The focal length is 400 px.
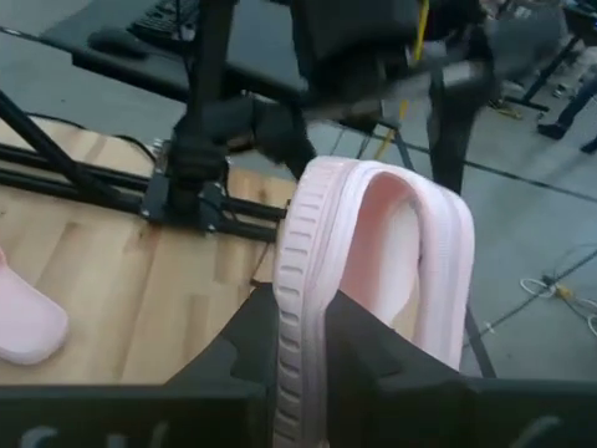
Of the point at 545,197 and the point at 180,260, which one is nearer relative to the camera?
the point at 180,260

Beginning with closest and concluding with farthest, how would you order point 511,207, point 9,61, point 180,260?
point 180,260 → point 9,61 → point 511,207

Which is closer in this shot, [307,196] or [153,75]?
[307,196]

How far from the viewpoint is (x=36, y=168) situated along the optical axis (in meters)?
0.615

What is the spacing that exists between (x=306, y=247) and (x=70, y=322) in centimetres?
49.6

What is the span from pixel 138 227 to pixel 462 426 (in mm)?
643

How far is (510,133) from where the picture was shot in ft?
13.060

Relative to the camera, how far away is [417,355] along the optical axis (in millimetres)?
69

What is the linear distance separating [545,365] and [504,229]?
0.988m

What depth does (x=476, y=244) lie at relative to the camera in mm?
2570

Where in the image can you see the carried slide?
(374, 286)

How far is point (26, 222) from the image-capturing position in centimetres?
55.5

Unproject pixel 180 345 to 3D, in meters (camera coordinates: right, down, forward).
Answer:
(-0.156, 0.160, 0.518)

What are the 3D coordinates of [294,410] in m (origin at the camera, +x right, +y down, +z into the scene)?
(-0.001, 0.042, 0.091)

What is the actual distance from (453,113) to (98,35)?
2.849 ft

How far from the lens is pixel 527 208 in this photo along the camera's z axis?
306.6cm

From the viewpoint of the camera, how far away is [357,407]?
6.9 centimetres

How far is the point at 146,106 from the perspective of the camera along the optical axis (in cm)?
220.3
